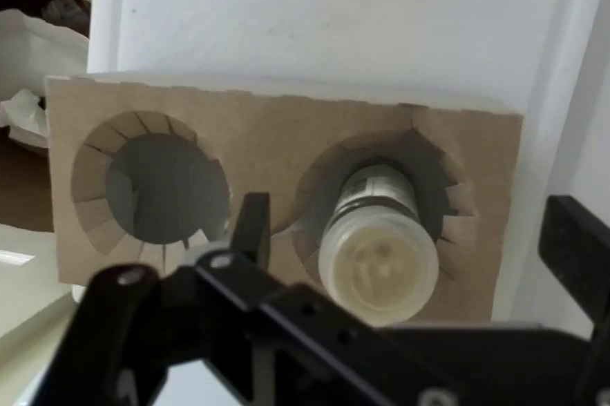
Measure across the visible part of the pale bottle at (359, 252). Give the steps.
Actual size ≈ 4.5 cm
Edge pixels: (317, 269), (425, 228)
Apparent size = √((425 - 317)² + (269 - 228)²) = 116 px
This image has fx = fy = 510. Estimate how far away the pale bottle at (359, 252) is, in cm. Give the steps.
Depth = focal length · actual size / apparent size = 510 · 4.5 / 116 = 19.8 cm
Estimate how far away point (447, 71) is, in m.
0.283
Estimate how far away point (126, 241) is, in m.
0.254
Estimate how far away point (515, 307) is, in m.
0.347
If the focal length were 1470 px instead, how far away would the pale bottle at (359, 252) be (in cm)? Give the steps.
Depth = focal length · actual size / apparent size = 1470 · 4.5 / 116 = 57.0 cm
